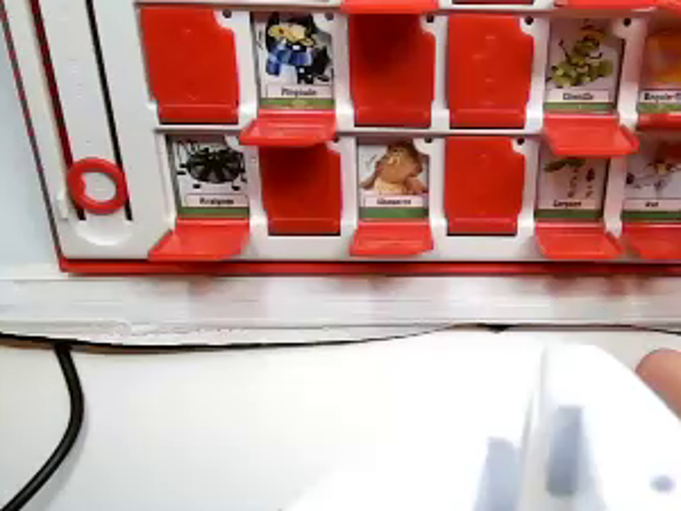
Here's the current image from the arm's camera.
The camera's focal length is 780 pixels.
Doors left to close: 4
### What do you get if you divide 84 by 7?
12

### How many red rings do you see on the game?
There is one red ring.

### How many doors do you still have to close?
4 doors

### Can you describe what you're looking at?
I see a red and white game board with picture cards behind flip-down red doors, above a white surface with a black cable on the left.

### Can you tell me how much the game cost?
No, I can't tell its price.

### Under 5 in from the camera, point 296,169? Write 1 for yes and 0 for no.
0

